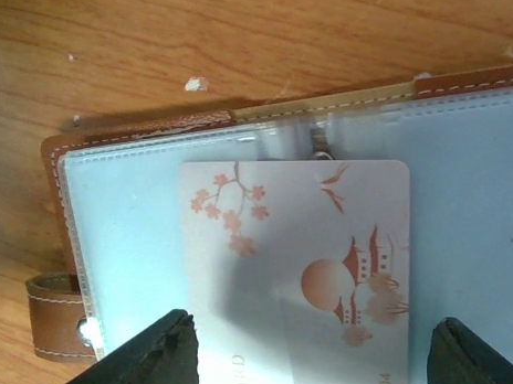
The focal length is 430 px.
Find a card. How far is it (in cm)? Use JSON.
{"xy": [295, 245], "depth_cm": 9.9}
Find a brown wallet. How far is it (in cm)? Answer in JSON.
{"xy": [58, 313], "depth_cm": 12.0}
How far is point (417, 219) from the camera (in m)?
0.093
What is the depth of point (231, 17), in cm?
10.5
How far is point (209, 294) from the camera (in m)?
0.107
